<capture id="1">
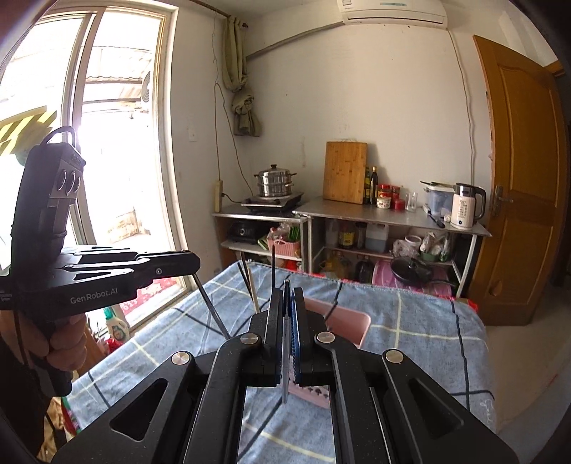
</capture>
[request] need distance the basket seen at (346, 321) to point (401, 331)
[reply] about 20 centimetres
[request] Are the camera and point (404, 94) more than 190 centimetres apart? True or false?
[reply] false
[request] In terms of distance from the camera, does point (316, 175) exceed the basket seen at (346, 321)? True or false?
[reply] true
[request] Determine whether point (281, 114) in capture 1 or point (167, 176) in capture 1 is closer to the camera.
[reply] point (167, 176) in capture 1
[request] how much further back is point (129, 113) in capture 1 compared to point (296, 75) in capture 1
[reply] about 82 centimetres
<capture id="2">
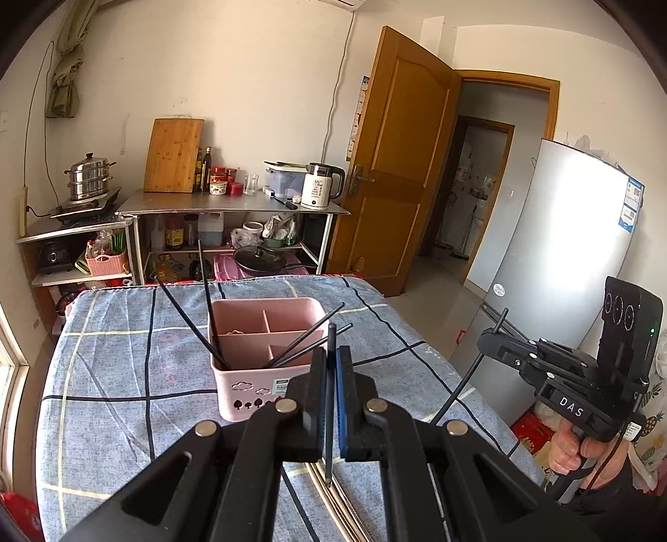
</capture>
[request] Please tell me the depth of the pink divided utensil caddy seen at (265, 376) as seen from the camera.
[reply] about 27 centimetres
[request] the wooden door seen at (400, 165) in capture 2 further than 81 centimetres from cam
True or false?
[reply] true
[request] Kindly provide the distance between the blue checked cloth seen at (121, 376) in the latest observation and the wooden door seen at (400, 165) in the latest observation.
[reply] about 171 centimetres
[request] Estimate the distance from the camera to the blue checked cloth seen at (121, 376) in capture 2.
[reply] about 28 centimetres
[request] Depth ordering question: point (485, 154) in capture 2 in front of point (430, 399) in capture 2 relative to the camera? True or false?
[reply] false
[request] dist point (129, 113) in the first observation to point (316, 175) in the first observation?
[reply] about 288 centimetres
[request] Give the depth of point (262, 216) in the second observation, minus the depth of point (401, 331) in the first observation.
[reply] 124 centimetres
